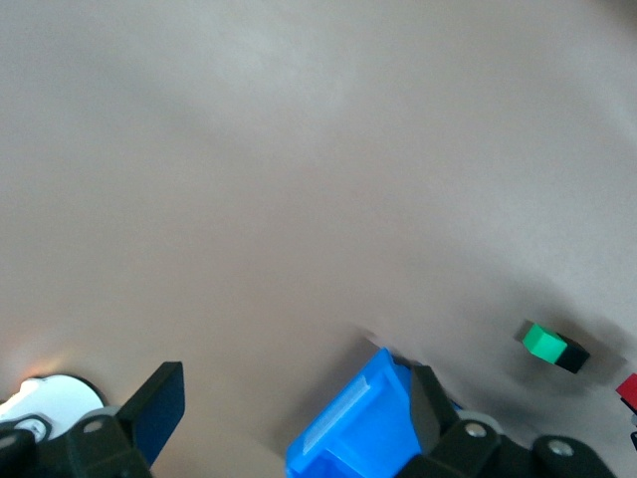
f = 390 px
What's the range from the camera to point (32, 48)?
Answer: It's 0.580 meters away.
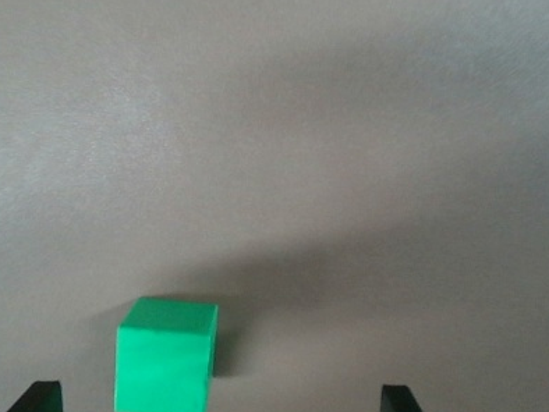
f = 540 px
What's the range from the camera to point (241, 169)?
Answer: It's 0.223 meters away.
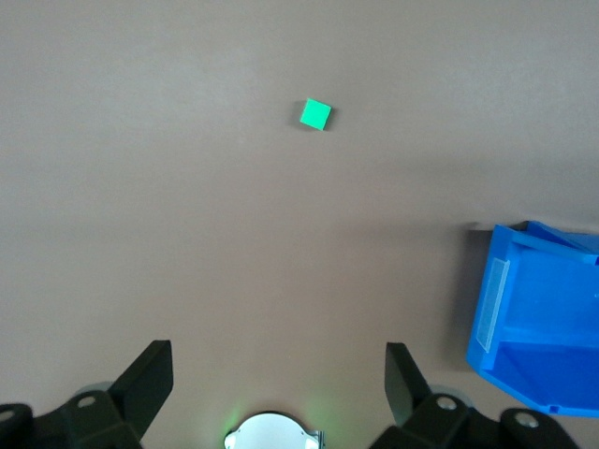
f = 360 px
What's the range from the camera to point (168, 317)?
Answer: It's 0.654 meters away.
